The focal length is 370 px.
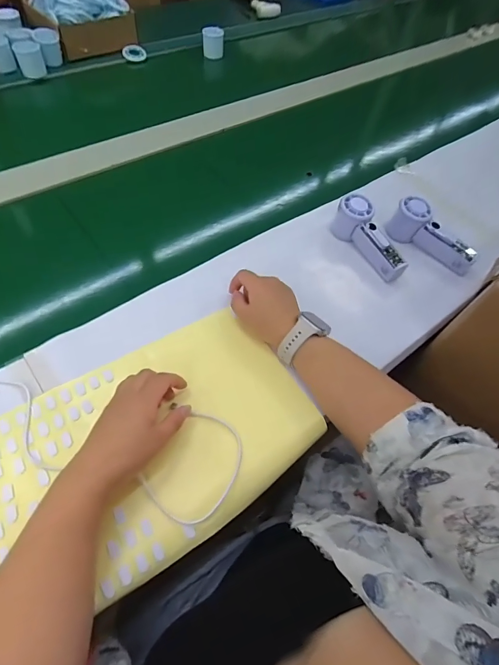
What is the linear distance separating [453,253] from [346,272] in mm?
176

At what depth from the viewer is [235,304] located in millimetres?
500

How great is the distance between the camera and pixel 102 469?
33.7cm

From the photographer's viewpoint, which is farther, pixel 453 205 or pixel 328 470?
pixel 453 205

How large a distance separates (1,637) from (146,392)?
0.213 metres

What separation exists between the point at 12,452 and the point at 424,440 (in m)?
0.431

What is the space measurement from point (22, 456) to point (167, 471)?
156mm

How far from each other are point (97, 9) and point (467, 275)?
40.96 inches

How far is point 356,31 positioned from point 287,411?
190.0 cm

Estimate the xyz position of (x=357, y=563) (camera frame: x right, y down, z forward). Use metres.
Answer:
(0.075, 0.159, 0.255)

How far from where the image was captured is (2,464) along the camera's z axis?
0.394 meters

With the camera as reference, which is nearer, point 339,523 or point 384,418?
point 339,523

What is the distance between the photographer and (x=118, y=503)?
1.254ft

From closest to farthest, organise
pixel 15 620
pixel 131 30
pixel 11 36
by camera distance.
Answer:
pixel 15 620 < pixel 11 36 < pixel 131 30

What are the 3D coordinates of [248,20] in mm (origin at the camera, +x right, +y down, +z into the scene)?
(-2, -966, 1144)

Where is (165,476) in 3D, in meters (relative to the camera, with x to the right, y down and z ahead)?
(-0.092, 0.158, 0.404)

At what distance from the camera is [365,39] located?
66.31 inches

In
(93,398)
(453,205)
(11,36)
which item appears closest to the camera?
(93,398)

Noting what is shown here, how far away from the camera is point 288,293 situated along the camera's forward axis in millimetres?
500

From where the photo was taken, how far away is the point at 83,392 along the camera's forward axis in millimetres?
442

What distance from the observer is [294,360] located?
0.474 m

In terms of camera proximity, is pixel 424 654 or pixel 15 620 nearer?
pixel 424 654

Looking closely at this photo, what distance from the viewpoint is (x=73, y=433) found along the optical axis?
0.417m
